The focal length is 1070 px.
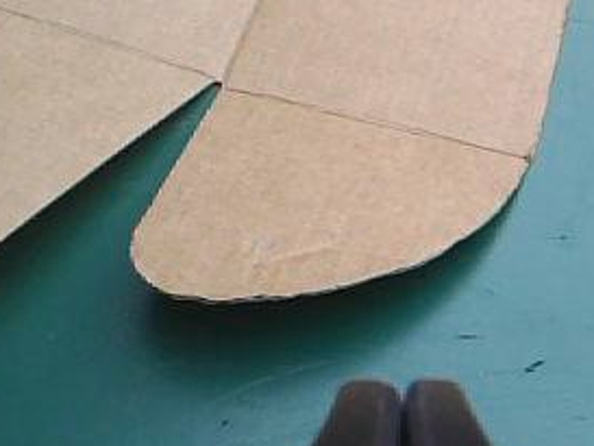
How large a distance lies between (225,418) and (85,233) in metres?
0.07

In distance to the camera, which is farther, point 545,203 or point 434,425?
point 545,203

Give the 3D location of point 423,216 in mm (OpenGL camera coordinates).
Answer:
(35, 2, -296)

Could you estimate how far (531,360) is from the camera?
0.905ft

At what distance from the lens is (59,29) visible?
33.5cm

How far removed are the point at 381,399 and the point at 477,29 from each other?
0.24m

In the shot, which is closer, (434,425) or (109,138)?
(434,425)

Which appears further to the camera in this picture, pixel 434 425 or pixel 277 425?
pixel 277 425

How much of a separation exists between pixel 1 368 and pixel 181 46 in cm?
11.0

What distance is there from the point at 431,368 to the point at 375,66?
3.96 inches

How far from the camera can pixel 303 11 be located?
341 millimetres

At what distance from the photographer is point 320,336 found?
11.12 inches

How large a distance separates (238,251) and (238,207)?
15 millimetres

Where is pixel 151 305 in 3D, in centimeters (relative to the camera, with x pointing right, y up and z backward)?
(-3.8, -2.2, -29.1)

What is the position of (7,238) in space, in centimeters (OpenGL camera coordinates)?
(-7.9, -0.4, -30.3)

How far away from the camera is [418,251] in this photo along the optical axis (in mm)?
289

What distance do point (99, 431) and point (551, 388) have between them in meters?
0.11

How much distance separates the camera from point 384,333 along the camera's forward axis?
0.28 metres

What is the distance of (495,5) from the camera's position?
1.122 ft

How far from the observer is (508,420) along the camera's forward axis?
0.27 metres

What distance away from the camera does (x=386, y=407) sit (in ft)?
0.36
